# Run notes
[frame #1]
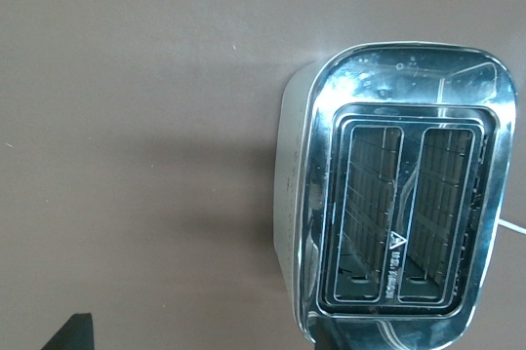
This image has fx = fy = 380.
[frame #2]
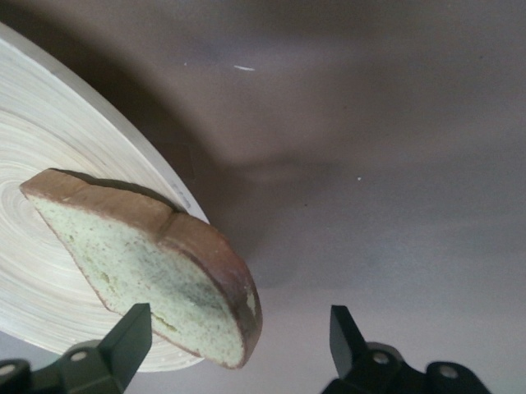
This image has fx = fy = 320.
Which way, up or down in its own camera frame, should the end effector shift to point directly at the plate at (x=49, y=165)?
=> Up, in the image.
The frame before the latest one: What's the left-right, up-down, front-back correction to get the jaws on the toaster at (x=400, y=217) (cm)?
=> It needs 14 centimetres to the right, 2 centimetres up and 12 centimetres forward.
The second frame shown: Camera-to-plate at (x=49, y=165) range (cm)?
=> Somewhere near 19 centimetres.
